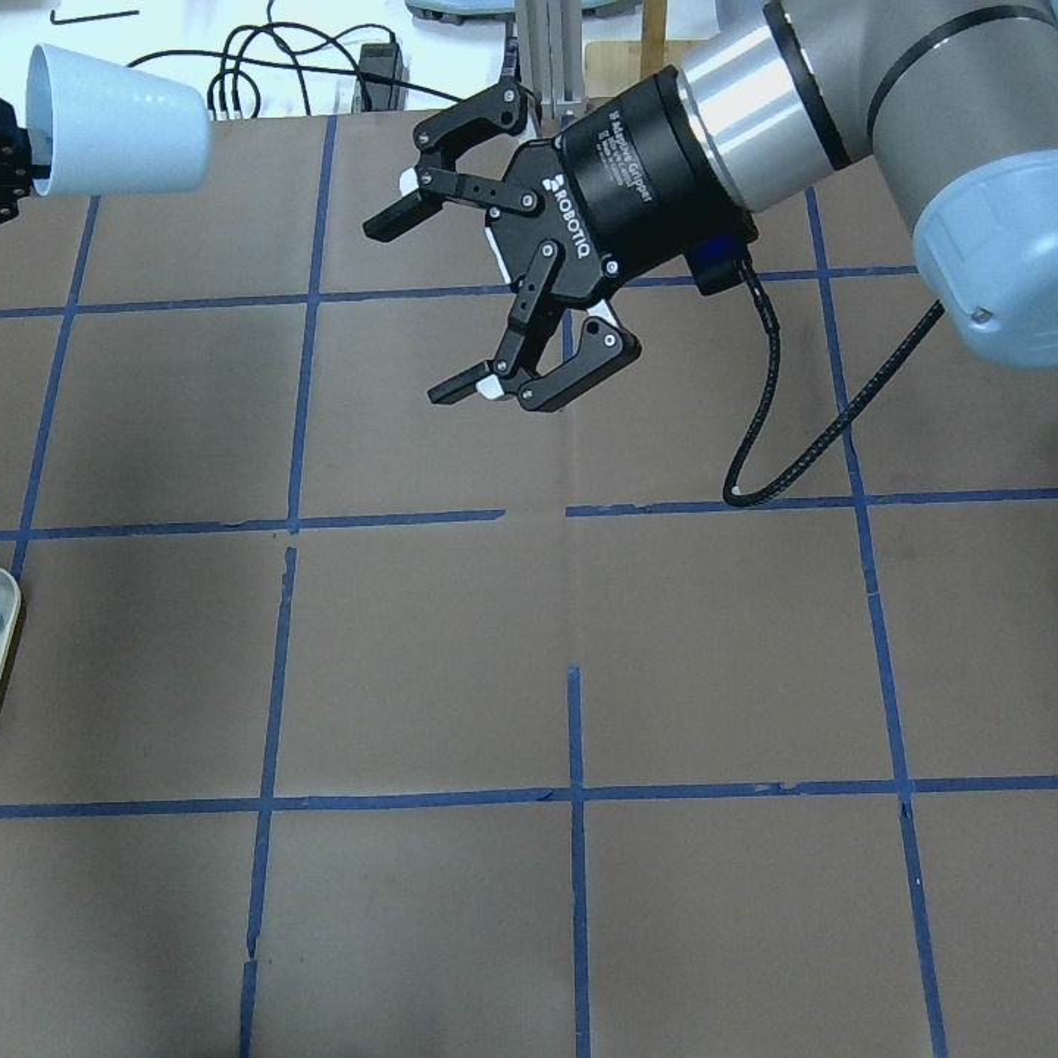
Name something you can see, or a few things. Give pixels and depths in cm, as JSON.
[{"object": "black power adapter", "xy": [381, 83], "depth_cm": 118.5}]
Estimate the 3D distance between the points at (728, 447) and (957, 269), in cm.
55.5
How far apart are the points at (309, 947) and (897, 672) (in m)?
0.492
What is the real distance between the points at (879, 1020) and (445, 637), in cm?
42.2
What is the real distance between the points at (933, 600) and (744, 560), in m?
0.155
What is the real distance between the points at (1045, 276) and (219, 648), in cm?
70.3
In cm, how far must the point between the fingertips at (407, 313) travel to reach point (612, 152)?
14.1
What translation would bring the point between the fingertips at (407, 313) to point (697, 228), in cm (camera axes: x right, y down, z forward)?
13.6, -2.1, -7.5
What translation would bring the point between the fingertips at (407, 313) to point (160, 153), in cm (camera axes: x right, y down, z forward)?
-13.8, -9.4, 3.3
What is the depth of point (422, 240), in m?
1.019
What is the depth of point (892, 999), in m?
0.715
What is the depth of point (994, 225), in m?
0.331
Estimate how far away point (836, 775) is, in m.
0.781
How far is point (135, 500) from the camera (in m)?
0.909
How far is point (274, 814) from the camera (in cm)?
79.0
